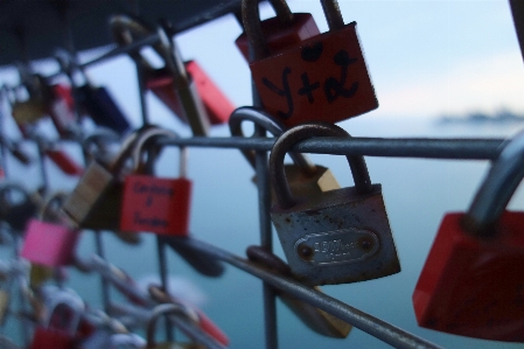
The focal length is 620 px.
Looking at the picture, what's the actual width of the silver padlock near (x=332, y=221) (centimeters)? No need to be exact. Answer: 5
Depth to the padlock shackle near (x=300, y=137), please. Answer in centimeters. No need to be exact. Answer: 26
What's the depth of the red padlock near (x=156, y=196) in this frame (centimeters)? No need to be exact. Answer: 36
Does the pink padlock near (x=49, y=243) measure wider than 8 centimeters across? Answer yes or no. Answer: No
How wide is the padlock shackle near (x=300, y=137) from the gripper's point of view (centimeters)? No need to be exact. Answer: 4
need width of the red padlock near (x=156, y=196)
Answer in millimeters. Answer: 39
